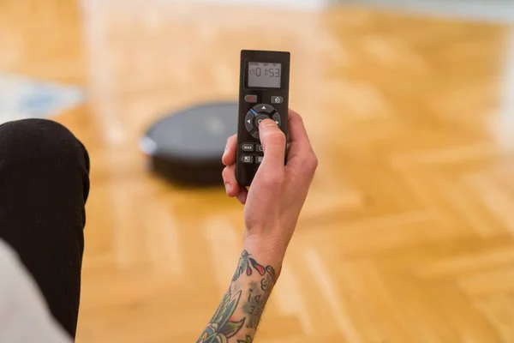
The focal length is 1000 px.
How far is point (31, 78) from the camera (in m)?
3.248
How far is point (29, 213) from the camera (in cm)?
134.7
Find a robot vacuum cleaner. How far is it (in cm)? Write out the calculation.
Location: (191, 143)
Opposite edges: (152, 170), (236, 112)
Size in the image = √((236 − 152)² + (170 − 112)²) = 102 px
Physical size ≈ 26.0 cm
Depth = focal length × physical size ÷ size in the image = 1000 × 26.0 ÷ 102 = 254.9 cm
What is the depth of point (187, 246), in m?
2.244
